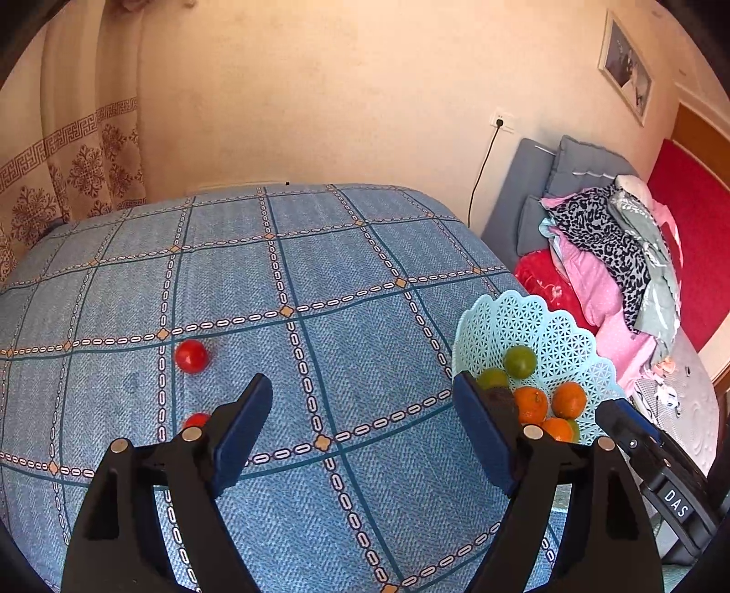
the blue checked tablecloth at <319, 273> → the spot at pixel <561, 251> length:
130.0 centimeters
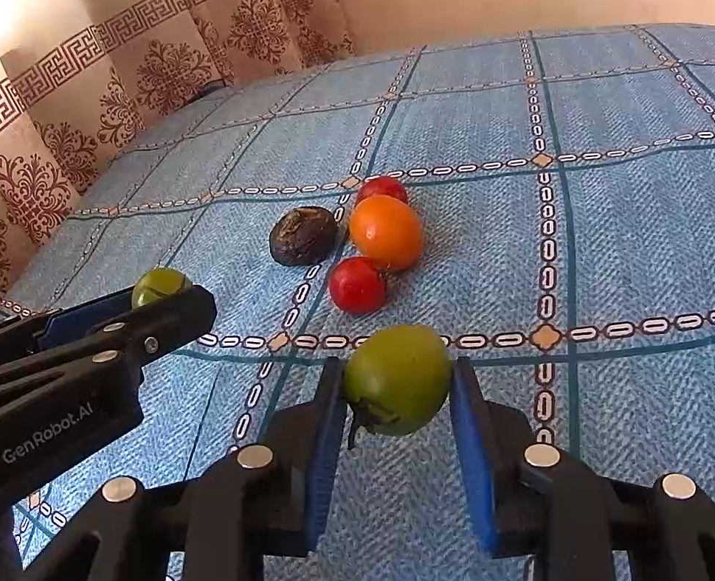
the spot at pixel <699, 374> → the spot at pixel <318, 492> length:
14.7 centimeters
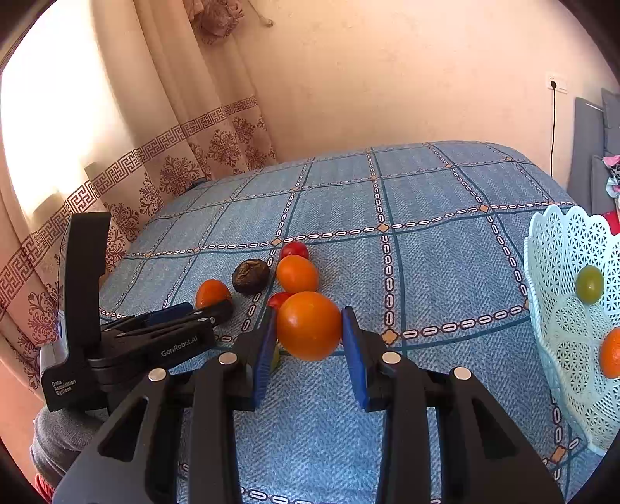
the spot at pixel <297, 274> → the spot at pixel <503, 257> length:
19.6 centimeters
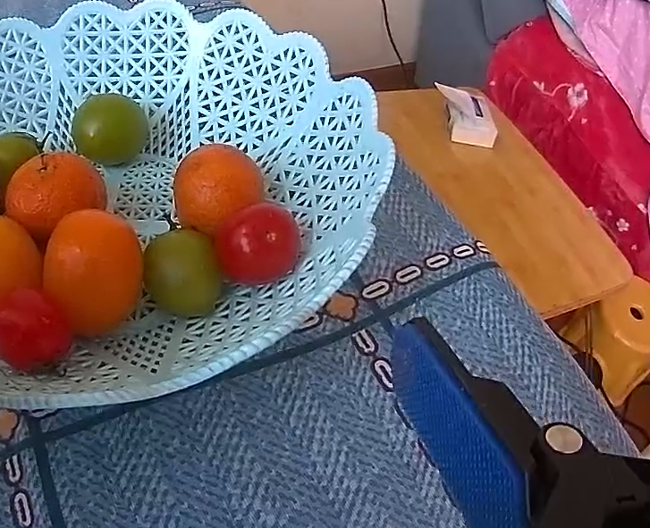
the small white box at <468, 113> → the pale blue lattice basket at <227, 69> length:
86.4 centimeters
